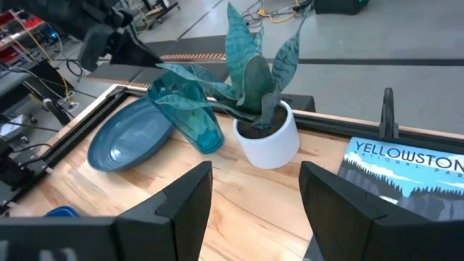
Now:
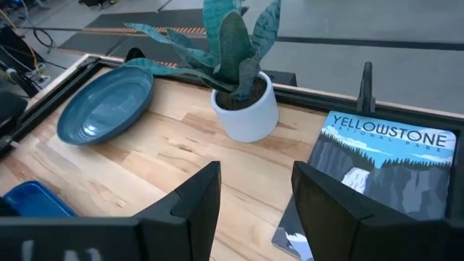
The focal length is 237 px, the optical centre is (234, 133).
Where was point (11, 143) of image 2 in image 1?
[46, 169]
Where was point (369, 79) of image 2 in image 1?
[390, 105]
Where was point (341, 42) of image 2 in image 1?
[357, 62]
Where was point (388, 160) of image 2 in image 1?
[417, 188]
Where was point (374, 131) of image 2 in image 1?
[399, 158]
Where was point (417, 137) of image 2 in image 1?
[446, 164]
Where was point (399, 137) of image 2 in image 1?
[426, 164]
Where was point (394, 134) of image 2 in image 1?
[421, 161]
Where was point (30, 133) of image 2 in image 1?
[63, 159]
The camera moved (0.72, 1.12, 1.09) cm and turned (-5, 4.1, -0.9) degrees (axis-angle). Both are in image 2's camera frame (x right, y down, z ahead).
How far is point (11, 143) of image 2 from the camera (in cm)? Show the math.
Match in image 1: (46, 169)
Lens distortion: small
With the camera's turn undone = (46, 169) rotated by (5, -4.1, 0.9) degrees = (18, 146)
Parallax in x = 18 − 11 = 7 px, too small to triangulate
Depth ≈ 59.3 cm
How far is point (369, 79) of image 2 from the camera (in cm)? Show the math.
Match in image 1: (390, 105)
Lens distortion: small
With the camera's turn undone = (390, 105) rotated by (5, -4.1, 0.9) degrees = (369, 88)
Parallax in y = 88 − 79 = 9 px, too small to triangulate
Depth ≈ 35.9 cm
